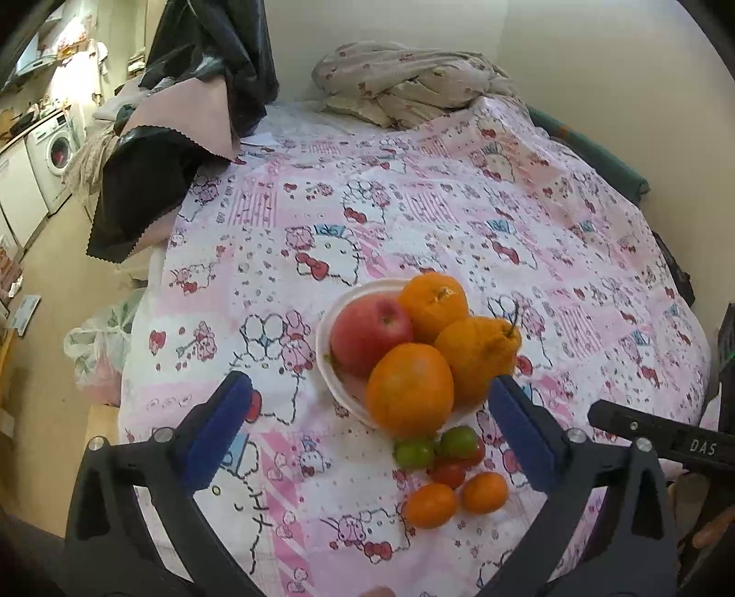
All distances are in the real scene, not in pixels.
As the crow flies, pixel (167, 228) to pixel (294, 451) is thirty-eight centimetres.
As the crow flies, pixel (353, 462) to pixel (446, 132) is eighty-seven centimetres.
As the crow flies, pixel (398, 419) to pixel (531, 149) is seventy-nine centimetres.
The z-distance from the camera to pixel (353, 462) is twenty-two centimetres.
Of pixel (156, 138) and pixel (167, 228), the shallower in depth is pixel (156, 138).
